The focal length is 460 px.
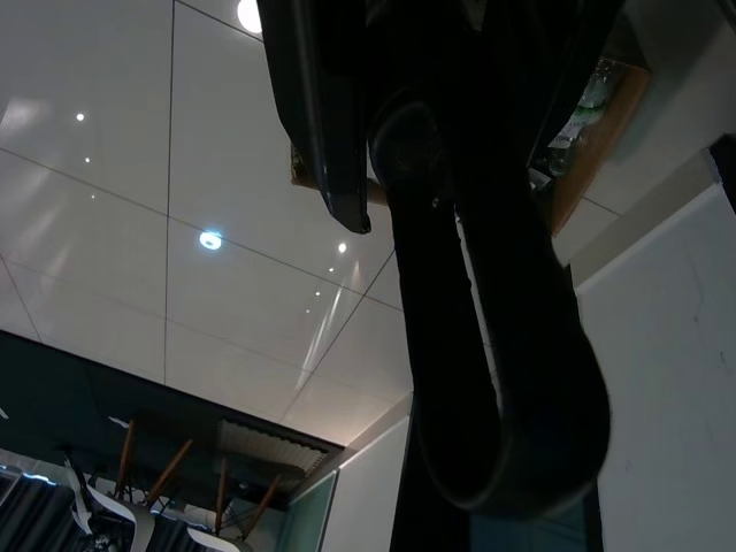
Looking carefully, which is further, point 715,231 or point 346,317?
point 346,317

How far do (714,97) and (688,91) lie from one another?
1.70 inches

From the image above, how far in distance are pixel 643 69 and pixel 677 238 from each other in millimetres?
350

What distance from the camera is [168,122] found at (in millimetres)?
938

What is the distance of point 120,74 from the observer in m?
0.876

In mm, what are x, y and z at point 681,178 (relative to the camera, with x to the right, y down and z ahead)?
(551, -183, 810)

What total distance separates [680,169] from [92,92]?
1.131m

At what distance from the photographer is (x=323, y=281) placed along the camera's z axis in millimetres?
1238

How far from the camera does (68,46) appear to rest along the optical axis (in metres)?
0.852

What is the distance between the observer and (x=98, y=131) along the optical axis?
3.251 feet

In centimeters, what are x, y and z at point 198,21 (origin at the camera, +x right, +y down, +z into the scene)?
(-29.5, -44.8, 78.2)

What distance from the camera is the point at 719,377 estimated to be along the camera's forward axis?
62.3 cm

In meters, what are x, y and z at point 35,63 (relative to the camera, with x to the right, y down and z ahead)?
(-0.655, -0.427, 0.891)

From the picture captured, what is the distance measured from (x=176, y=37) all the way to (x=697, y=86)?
87.2cm

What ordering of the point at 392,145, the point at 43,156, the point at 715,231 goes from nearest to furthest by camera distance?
1. the point at 392,145
2. the point at 715,231
3. the point at 43,156

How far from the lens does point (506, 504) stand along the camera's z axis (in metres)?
0.052

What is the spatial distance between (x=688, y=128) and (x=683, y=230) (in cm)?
17.1

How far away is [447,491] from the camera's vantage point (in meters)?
0.064

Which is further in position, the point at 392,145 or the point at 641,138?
the point at 641,138

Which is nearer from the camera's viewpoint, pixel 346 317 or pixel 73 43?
pixel 73 43

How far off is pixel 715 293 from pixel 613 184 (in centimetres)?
27.7

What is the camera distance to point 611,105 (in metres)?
0.634

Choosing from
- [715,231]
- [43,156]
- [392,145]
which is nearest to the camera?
[392,145]
